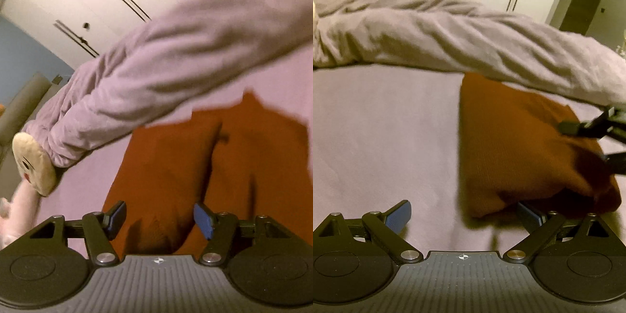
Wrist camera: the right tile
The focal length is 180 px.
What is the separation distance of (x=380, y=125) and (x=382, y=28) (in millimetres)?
246

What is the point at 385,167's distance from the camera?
0.196 m

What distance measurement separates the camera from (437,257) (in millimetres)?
60

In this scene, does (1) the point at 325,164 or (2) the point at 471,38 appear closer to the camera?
(1) the point at 325,164

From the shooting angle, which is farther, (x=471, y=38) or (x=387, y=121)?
(x=471, y=38)

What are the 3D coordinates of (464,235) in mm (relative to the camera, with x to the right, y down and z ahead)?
(-4, 77, 164)

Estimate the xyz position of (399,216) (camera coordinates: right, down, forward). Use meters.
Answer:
(-0.047, 0.041, 0.110)

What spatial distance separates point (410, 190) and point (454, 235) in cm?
6.8

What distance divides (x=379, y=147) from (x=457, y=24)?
315 millimetres

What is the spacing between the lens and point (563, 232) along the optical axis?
8.2 cm

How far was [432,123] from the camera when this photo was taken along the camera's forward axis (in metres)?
0.257

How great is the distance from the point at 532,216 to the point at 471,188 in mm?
60

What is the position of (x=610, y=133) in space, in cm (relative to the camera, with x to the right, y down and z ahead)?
(14.0, -2.3, 13.7)

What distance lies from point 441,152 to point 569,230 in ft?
0.584

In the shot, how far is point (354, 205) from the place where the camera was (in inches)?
6.22

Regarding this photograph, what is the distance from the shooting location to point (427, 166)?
210 millimetres

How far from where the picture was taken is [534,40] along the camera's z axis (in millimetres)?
360

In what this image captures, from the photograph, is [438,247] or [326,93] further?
[326,93]

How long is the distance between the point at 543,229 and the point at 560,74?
427 mm

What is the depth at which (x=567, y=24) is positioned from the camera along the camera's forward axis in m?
2.324

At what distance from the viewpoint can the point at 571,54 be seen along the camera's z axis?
13.90 inches

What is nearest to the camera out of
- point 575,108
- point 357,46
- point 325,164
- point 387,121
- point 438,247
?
point 438,247

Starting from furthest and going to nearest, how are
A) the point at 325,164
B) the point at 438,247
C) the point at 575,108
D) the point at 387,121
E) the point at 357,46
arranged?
the point at 575,108 > the point at 357,46 > the point at 387,121 > the point at 325,164 > the point at 438,247
